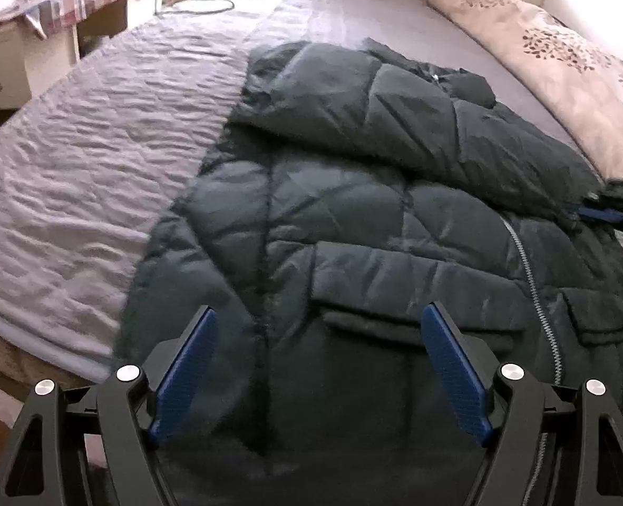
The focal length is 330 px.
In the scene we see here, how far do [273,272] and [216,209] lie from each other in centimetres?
5.3

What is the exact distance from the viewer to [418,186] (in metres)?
0.233

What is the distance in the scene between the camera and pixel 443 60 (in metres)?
0.596

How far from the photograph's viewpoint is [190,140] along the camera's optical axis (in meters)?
0.266

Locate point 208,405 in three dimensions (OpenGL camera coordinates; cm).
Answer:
(-4.4, -6.6, -12.3)

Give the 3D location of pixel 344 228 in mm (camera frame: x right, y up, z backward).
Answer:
(19, 15, -188)

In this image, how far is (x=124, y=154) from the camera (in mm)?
243

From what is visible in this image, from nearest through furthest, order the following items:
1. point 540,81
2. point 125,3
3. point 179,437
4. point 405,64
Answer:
point 179,437 → point 405,64 → point 540,81 → point 125,3

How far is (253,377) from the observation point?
13.8cm

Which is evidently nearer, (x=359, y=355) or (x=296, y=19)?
(x=359, y=355)

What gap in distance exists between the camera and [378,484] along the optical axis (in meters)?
0.124

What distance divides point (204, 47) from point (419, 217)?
16.56 inches

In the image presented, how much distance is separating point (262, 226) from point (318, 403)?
0.335 feet

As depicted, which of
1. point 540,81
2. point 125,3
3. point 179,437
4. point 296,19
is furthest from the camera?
point 125,3

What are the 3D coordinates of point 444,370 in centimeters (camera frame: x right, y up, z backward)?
(4.2, -3.9, -9.3)

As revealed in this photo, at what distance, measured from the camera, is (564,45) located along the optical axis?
663 millimetres

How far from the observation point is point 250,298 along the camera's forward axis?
0.529 ft

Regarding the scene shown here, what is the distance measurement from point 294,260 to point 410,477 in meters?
0.132

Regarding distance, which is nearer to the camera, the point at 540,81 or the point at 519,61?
the point at 540,81

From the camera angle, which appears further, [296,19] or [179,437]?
[296,19]

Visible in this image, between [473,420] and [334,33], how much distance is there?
68.0 cm

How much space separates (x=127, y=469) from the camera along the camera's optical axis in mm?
44

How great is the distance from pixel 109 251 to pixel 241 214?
0.096 metres
